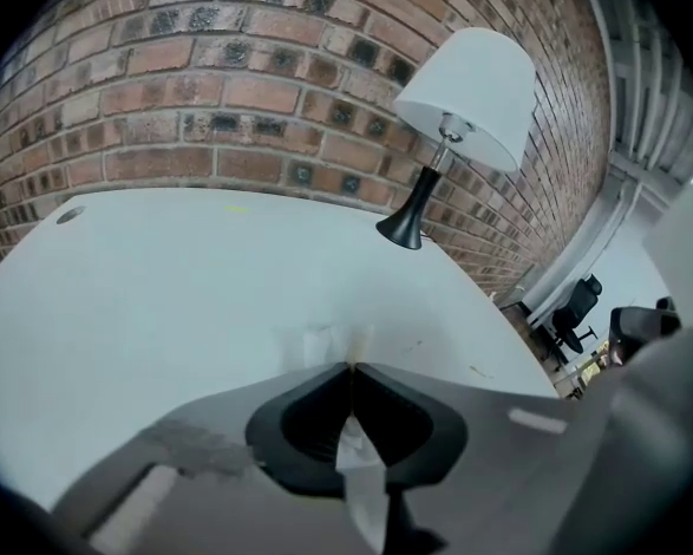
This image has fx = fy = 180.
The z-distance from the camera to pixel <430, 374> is 13.2 cm.
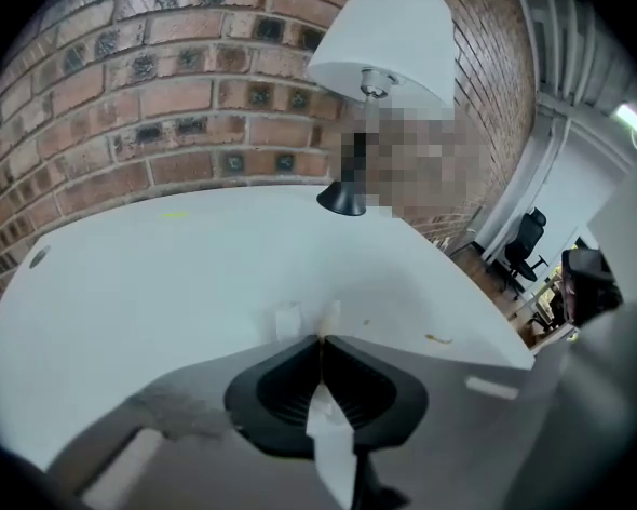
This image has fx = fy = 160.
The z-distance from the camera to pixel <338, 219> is 26.1 cm.
